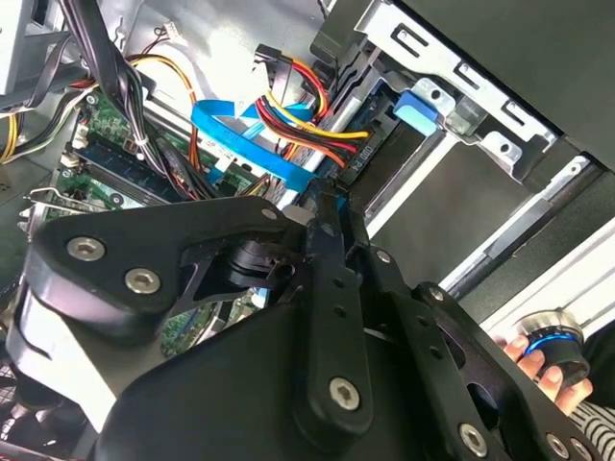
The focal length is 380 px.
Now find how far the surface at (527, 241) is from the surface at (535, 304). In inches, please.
I'd say 11.6 in.

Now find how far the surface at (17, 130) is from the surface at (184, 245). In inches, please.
I'd say 11.2 in.

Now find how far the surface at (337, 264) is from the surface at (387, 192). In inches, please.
I'd say 3.1 in.

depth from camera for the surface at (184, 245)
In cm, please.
The depth is 8.3 cm.

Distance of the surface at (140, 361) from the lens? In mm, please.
I'd say 66 mm.

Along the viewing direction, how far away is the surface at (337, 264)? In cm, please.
Estimated at 9.8 cm.

